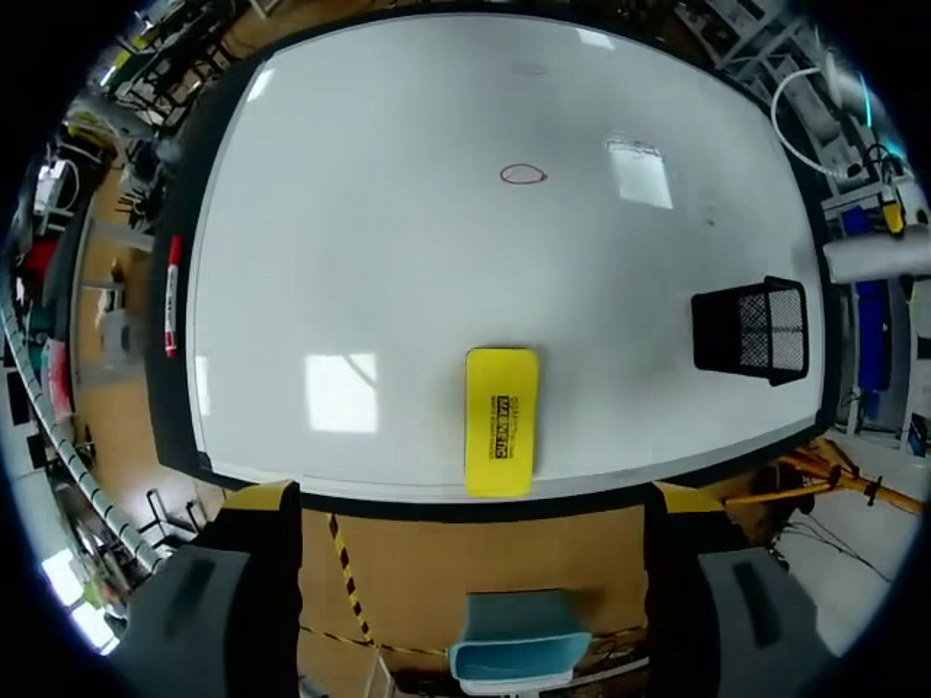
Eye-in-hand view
Side to side, the width of the yellow eraser seen at (502, 377) is about 48 mm.
The estimated depth of the yellow eraser seen at (502, 377) from the camera is 206 mm.
